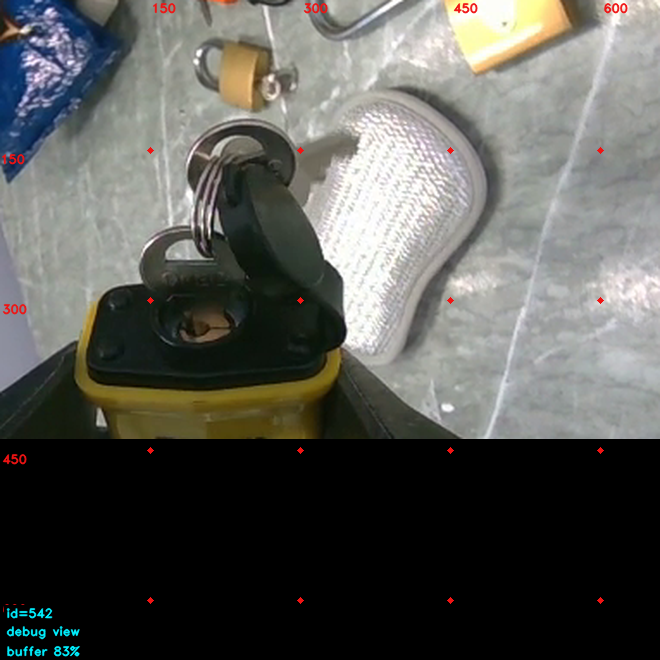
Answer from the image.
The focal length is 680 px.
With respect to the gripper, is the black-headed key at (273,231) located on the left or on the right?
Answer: right
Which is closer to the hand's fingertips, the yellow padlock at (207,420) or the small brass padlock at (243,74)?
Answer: the yellow padlock
